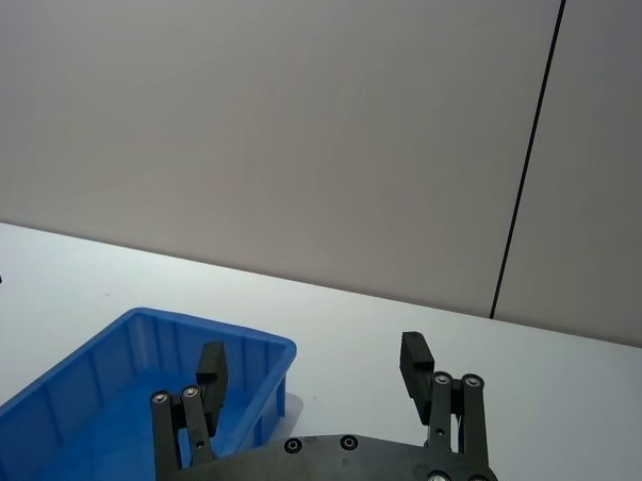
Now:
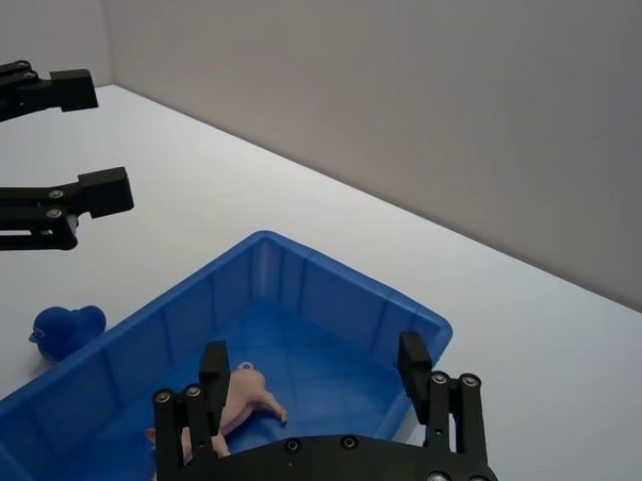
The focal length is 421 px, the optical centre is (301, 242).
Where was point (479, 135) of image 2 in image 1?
[306, 203]
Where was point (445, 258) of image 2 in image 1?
[304, 304]
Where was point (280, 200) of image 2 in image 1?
[157, 289]
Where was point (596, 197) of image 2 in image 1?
[397, 231]
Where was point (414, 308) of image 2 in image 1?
[265, 337]
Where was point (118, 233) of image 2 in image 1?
out of view
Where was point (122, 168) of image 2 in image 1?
out of view
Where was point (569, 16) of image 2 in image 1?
[337, 113]
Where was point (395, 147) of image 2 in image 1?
[248, 225]
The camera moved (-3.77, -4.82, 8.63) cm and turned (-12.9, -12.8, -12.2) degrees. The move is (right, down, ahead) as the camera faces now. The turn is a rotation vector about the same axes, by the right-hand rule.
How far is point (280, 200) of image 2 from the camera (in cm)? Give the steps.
Match in image 1: (157, 289)
Lens distortion: small
With the camera's turn undone = (157, 289) rotated by (12.9, 12.8, 12.2) degrees = (259, 174)
Shift in y = 174 - 200 = -26 px
Pixels from centre = 174 - 242 = -68 px
Depth = (focal length · move down - pixels from centre · move ahead) / shift = (421 · (-4.82) - (-68) · 8.63) / (-26) = (-2029.22 - (-586.84)) / (-26) = -1442.38 / (-26) = 55.5 cm
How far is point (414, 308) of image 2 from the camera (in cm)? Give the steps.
Match in image 1: (265, 337)
Lens distortion: small
With the camera's turn undone = (265, 337) rotated by (12.9, 12.8, 12.2) degrees = (350, 242)
Shift in y = 242 - 308 = -66 px
Pixels from centre = 242 - 242 = 0 px
Depth = (focal length · move down - pixels from centre · move ahead) / shift = (421 · (-4.82) - 0 · 8.63) / (-66) = (-2029.22 - 0) / (-66) = -2029.22 / (-66) = 30.7 cm
